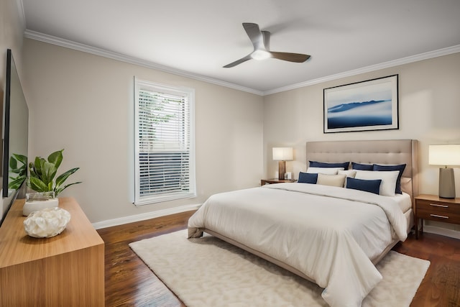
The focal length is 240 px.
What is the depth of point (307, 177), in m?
4.02
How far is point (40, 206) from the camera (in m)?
1.80
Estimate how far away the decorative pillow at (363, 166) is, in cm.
389.5
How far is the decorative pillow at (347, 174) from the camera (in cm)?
378.0
